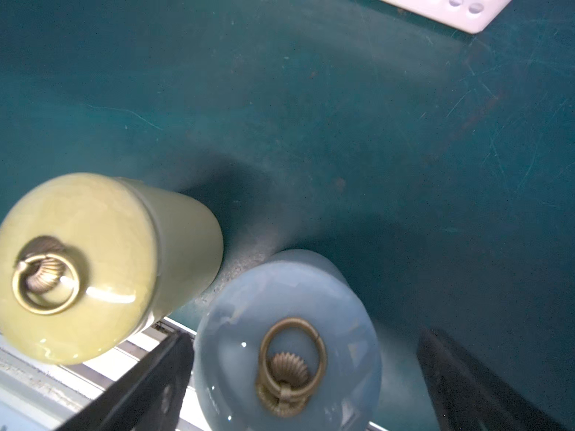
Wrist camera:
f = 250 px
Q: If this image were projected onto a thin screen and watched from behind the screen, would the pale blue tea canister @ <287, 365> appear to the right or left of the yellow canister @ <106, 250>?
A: left
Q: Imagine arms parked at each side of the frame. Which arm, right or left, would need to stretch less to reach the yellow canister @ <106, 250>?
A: left
